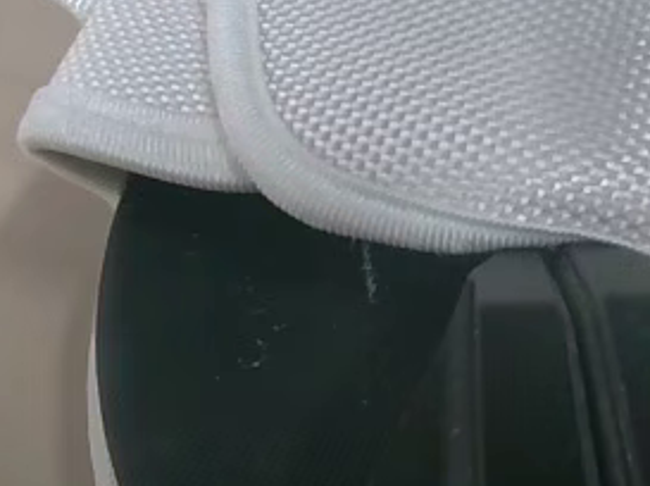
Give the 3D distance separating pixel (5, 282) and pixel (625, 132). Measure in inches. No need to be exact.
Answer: 3
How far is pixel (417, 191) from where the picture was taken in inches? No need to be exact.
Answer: 4
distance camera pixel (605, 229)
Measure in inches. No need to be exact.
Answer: 3
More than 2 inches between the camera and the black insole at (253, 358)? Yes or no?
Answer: yes
